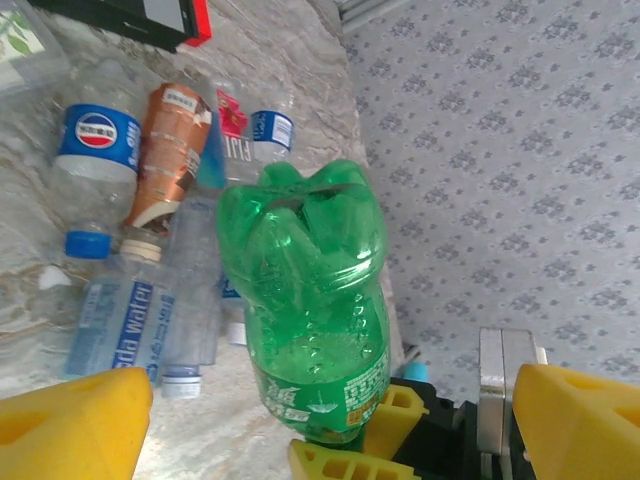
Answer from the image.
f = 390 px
<question>If the white cap at column 176, row 387 were pushed directly away from the green bottle at column 303, row 240, would it move to the right or left in the image? Answer in JSON.</question>
<answer>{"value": "left"}</answer>
<question>If a robot that mixes up left and right were told to grab the one on the left in this view, which of the white cap at column 176, row 387 or the green bottle at column 303, row 240 would it grab? Answer in JSON.</question>
<answer>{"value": "the green bottle"}</answer>
<question>If the camera focused exactly on the green bottle at column 303, row 240, would the white cap at column 176, row 387 be blurred because it lies in front of the focus or behind the focus? Answer in JSON.</question>
<answer>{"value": "behind the focus"}</answer>
